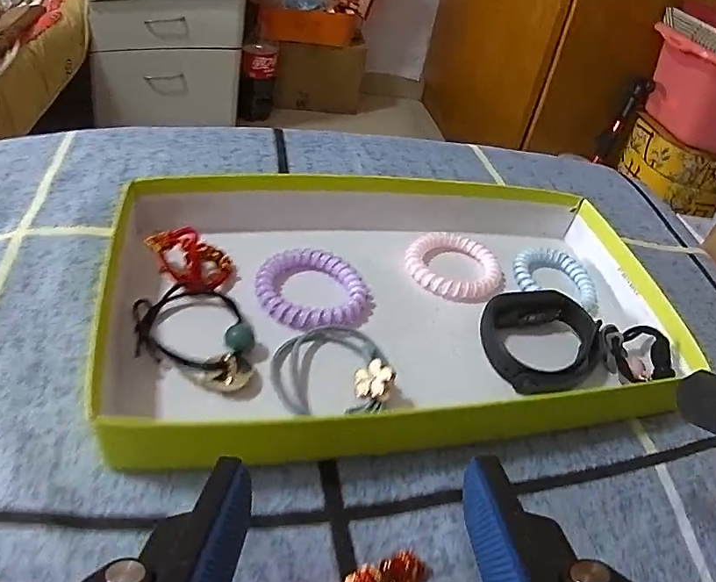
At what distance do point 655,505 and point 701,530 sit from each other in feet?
0.097

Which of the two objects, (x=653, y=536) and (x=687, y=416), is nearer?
(x=687, y=416)

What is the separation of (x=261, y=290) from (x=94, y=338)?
8.8 cm

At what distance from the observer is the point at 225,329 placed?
0.770 feet

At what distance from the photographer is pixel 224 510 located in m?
0.095

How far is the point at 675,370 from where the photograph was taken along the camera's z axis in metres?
0.251

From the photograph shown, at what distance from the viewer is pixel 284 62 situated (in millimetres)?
1472

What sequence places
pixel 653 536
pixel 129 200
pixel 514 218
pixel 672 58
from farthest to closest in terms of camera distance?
pixel 672 58 → pixel 514 218 → pixel 129 200 → pixel 653 536

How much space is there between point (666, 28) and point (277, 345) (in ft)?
3.524

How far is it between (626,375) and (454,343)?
0.090 m

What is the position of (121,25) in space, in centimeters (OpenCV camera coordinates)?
(-55.7, -64.1, 108.9)

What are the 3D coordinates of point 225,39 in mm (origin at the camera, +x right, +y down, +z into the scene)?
(-319, -617, 1187)

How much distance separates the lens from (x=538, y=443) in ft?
0.717

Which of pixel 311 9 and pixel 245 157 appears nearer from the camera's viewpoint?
pixel 245 157

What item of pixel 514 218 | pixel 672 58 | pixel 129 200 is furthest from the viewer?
pixel 672 58

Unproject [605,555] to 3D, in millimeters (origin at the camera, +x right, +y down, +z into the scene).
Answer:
(100, 104, 181)

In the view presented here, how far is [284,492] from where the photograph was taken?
7.24 inches

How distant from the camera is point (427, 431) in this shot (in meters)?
0.194

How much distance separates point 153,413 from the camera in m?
0.195

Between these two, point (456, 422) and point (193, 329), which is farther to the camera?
point (193, 329)

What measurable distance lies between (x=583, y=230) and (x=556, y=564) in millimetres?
291

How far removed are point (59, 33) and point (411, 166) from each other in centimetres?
102.5

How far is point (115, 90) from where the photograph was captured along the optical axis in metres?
1.202
